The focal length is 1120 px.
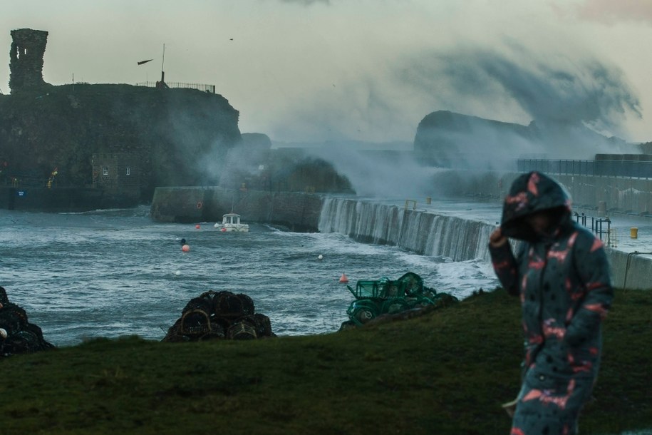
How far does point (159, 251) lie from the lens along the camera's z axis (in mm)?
58312

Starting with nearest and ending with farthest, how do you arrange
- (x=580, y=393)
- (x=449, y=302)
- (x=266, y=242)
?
(x=580, y=393), (x=449, y=302), (x=266, y=242)

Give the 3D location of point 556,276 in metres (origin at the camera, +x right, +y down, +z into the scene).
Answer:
(1.26, 0.32, 6.15)

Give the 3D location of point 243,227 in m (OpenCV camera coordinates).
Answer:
(-5.21, 0.61, 70.88)

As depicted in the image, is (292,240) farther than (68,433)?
Yes

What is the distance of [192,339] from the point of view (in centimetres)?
1756

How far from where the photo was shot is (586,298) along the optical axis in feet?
19.8

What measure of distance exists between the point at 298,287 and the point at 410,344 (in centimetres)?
2733

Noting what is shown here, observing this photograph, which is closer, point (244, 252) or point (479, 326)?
point (479, 326)

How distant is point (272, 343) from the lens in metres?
13.7

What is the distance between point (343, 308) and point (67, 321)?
8164 millimetres

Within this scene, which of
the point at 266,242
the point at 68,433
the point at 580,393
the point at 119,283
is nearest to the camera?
the point at 580,393

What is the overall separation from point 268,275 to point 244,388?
34.3 m

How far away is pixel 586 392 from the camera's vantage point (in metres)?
6.14

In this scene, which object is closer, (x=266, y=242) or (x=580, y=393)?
(x=580, y=393)

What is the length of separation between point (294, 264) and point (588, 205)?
13605 mm

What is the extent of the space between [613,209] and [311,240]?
1987 centimetres

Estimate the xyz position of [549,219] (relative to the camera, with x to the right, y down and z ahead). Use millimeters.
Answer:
(1225, 14, 6172)

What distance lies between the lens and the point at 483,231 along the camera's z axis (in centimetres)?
4178

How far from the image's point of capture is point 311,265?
159ft

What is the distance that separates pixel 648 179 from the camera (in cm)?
4503

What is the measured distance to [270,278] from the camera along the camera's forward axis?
44094mm

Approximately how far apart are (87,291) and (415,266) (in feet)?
41.6
